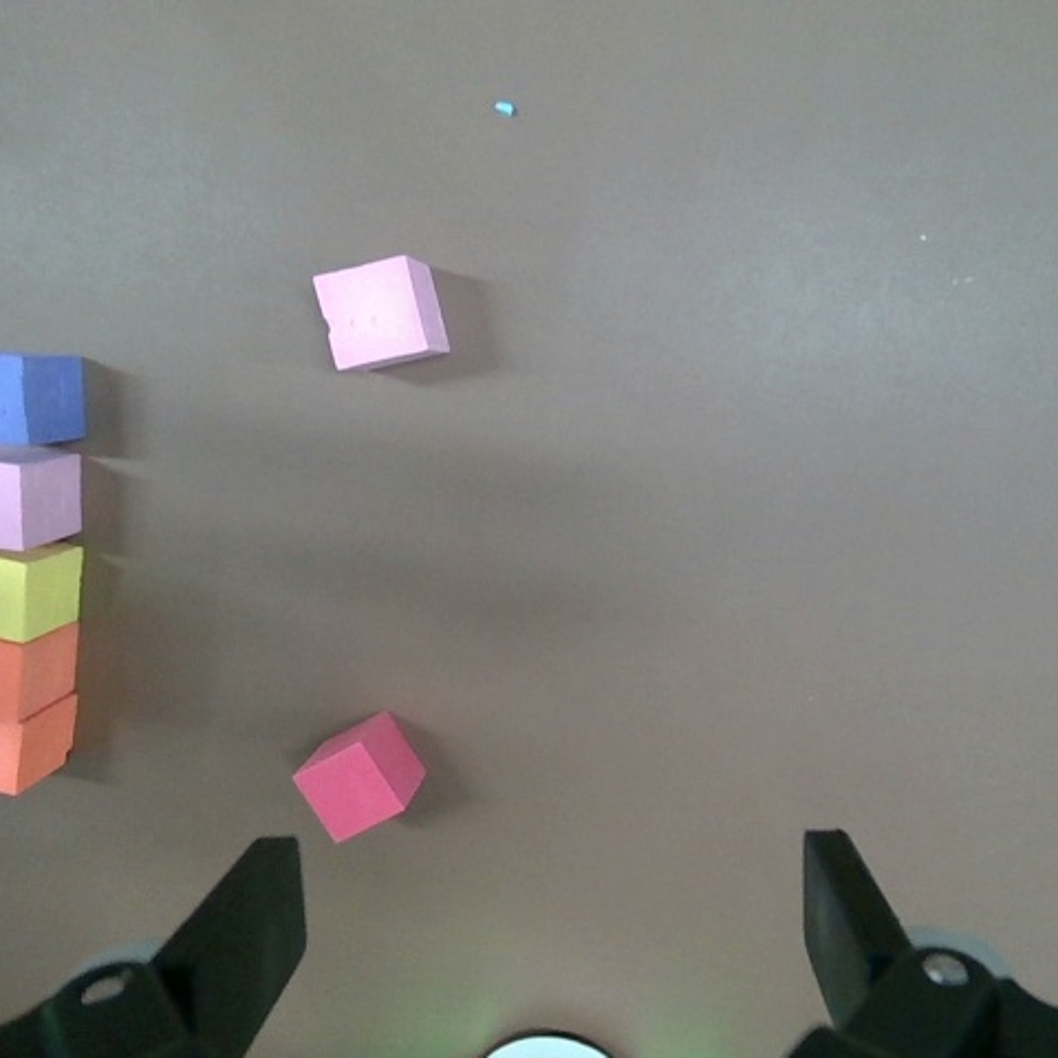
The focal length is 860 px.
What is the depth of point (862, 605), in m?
0.607
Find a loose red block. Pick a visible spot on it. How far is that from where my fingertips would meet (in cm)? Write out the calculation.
Where the fingertips would meet: pixel (555, 843), depth ≈ 16.4 cm
Loose red block: pixel (362, 779), depth ≈ 59.9 cm
Ahead = object depth − fingertip depth = 59.9 − 16.4 = 43.5 cm
Right of the fingertips ≈ -16.4 cm
Down from the fingertips ≈ 11.4 cm
Distance = √(ahead² + right² + down²) = √(43.5² + (-16.4)² + 11.4²) = 47.9 cm
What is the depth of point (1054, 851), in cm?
63.2
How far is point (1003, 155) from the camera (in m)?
0.543
